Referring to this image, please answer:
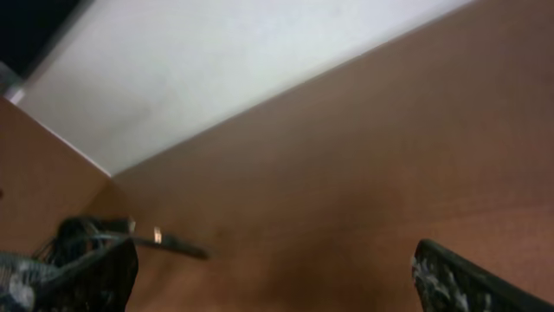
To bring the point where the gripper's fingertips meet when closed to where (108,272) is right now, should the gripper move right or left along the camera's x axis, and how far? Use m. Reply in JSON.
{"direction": "left", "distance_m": 0.047}

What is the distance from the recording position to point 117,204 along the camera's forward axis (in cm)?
73.8

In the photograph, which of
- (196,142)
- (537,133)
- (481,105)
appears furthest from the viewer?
(196,142)

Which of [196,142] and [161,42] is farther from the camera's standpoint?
[196,142]

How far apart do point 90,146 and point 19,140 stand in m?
0.18

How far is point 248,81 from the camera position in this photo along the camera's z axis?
667 millimetres

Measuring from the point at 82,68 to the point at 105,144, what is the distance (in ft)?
0.93

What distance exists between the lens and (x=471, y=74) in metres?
0.33

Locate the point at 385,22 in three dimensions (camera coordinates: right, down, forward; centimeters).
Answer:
(20.9, -24.8, 52.5)

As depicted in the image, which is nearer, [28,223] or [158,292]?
[158,292]

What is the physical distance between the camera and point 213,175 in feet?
1.75

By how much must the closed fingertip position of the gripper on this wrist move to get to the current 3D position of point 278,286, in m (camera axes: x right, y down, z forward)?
(0.004, 0.097, 0.186)

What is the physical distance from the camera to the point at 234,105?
28.51 inches

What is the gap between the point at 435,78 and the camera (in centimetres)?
36.2

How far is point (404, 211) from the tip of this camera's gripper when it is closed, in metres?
0.20

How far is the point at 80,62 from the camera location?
72.5cm

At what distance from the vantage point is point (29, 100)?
0.86 metres

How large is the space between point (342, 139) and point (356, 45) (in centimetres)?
27.6

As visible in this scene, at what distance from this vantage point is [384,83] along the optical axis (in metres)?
0.42

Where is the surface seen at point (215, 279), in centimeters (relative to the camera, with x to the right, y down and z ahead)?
(-7.1, 15.0, 33.8)

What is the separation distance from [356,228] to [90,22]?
73.0cm

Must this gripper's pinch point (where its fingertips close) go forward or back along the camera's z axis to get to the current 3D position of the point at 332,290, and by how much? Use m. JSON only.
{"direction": "forward", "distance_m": 0.151}

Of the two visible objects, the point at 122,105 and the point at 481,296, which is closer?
the point at 481,296

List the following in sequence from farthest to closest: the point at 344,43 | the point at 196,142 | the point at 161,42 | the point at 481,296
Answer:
the point at 196,142
the point at 161,42
the point at 344,43
the point at 481,296

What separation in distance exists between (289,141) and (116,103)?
1.956ft

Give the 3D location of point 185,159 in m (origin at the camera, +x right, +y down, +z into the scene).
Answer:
(-0.215, 0.010, 0.680)

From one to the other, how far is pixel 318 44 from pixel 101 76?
0.58 m
